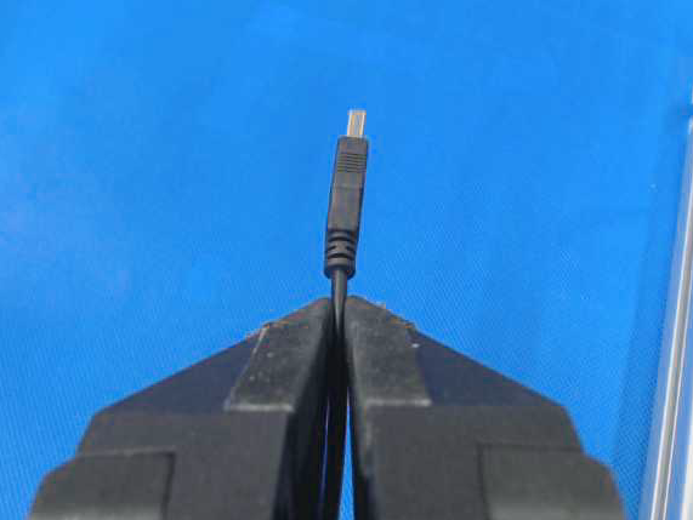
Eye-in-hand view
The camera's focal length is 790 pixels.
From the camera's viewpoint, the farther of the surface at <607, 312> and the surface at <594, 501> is the surface at <607, 312>.
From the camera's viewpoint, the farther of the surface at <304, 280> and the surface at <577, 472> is the surface at <304, 280>.
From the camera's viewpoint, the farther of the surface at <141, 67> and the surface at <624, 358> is the surface at <141, 67>.
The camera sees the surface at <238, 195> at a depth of 27.7 centimetres.
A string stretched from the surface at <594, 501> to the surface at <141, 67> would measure 26.7 centimetres.
